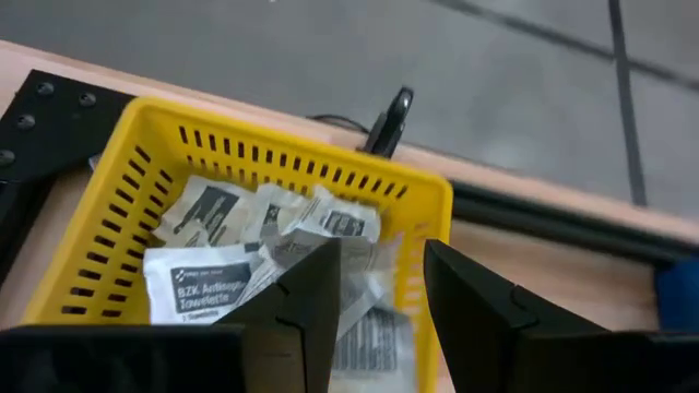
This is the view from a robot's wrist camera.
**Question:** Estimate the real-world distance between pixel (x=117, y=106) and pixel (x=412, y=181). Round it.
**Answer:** My estimate is 16 centimetres.

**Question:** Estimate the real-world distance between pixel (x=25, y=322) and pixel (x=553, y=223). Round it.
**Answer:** My estimate is 28 centimetres.

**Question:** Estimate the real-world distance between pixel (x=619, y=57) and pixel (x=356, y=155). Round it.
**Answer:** My estimate is 208 centimetres.

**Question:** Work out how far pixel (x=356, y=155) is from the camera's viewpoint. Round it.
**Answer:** Around 17 centimetres.

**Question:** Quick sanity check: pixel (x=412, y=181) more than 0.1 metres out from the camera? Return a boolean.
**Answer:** True

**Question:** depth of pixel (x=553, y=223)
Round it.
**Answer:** Estimated at 24 centimetres.

